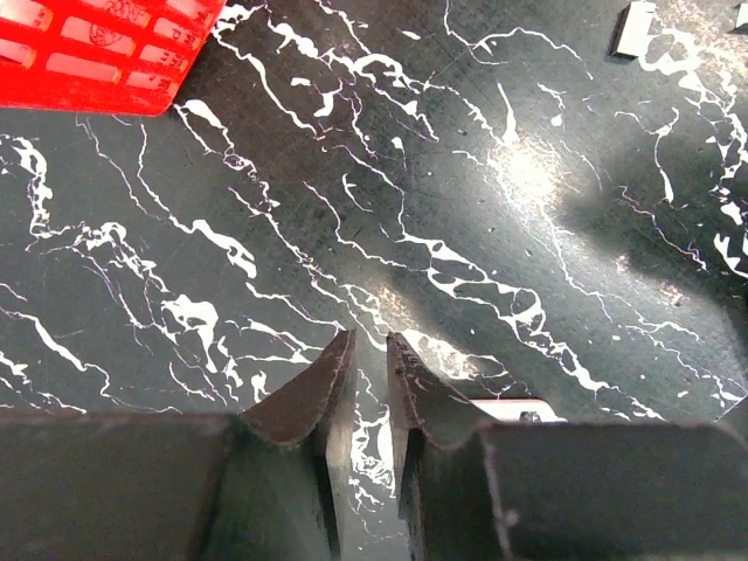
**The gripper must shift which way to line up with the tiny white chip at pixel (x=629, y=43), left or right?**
right

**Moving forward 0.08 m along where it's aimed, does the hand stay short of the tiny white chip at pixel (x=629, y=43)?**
yes

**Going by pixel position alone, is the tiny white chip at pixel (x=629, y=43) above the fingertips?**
yes

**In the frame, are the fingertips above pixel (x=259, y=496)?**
yes

